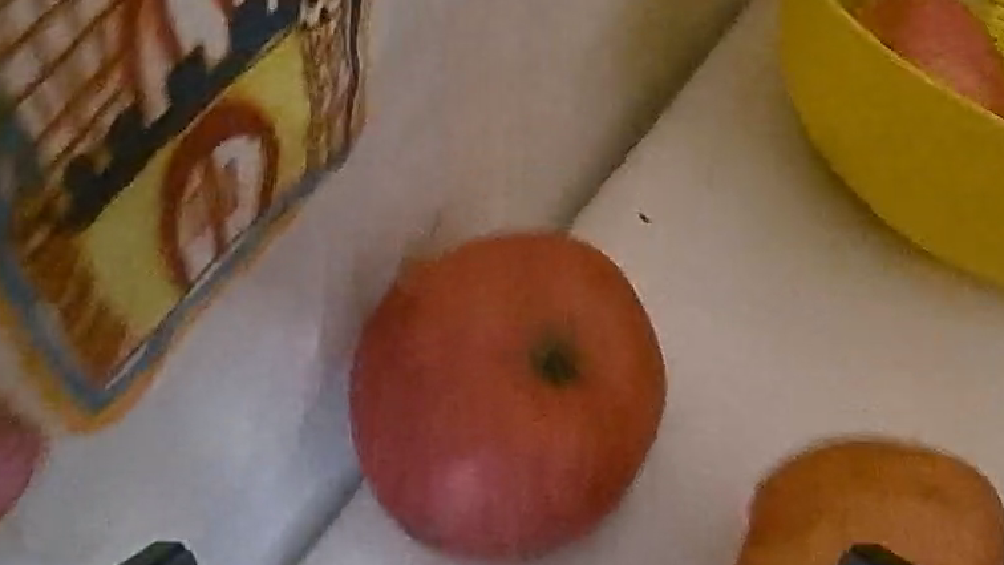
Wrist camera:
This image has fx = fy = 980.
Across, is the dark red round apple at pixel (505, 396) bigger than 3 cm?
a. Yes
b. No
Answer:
a. Yes
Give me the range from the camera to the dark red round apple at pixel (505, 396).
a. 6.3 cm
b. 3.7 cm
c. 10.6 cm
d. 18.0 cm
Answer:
d. 18.0 cm
